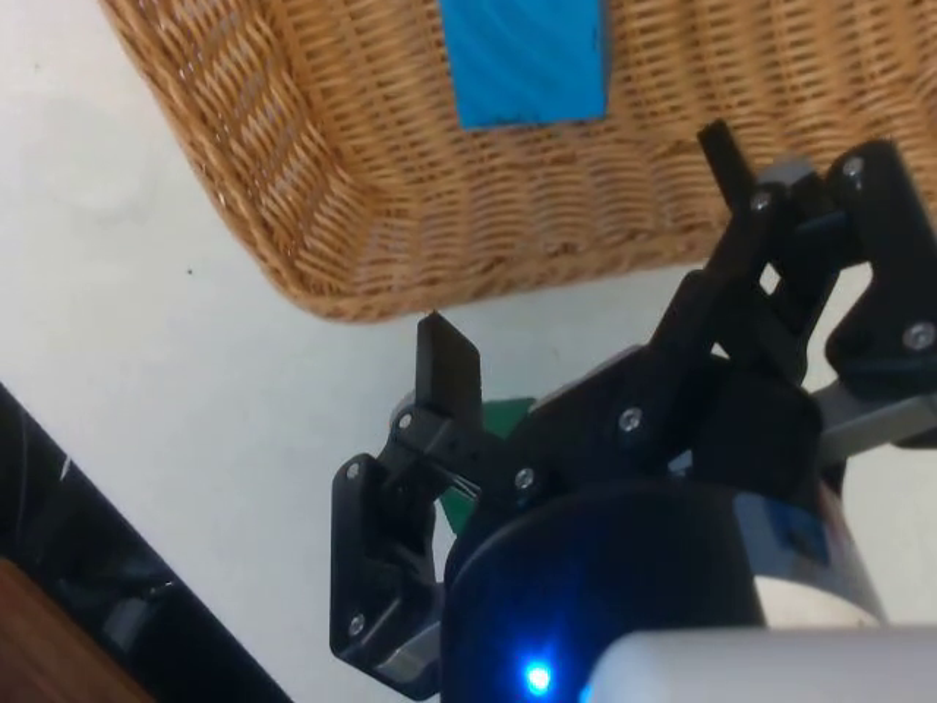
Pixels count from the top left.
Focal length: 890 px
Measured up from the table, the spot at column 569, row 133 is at 1.6 cm.
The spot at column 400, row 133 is 1.6 cm above the table.
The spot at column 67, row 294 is 0.0 cm above the table.
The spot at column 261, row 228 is 6.1 cm above the table.
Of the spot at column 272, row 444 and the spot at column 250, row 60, the spot at column 250, row 60 is higher.
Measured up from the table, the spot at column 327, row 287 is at 5.3 cm.
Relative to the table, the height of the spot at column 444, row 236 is 3.4 cm.
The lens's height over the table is 35.2 cm.
